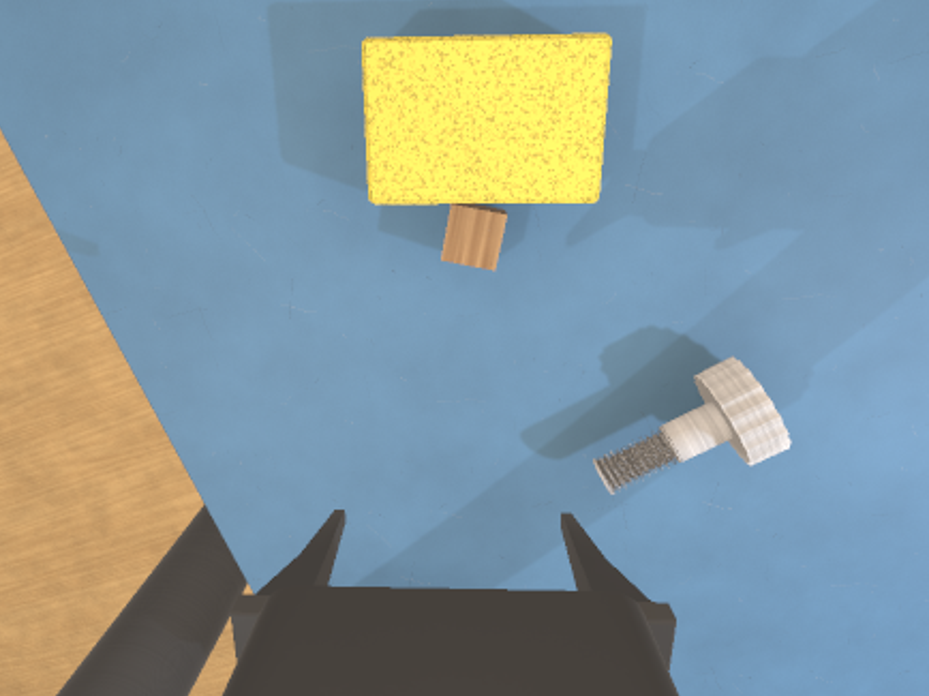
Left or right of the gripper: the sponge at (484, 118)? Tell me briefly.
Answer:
Aligning the TCP with the sponge at (484, 118) requires a shift to the right.
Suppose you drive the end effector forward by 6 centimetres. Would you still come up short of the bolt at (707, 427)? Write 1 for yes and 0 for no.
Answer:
1
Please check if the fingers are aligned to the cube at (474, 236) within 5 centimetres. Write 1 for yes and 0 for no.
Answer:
0
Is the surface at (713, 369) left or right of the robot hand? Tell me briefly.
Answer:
Relative to the gripper, the surface at (713, 369) is on the right.
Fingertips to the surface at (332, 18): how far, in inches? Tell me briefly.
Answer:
The surface at (332, 18) sits 8.5 inches from the gripper's fingertips.
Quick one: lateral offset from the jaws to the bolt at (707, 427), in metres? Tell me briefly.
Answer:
Relative to the jaws, the side-to-side position of the bolt at (707, 427) is 0.117 metres right.
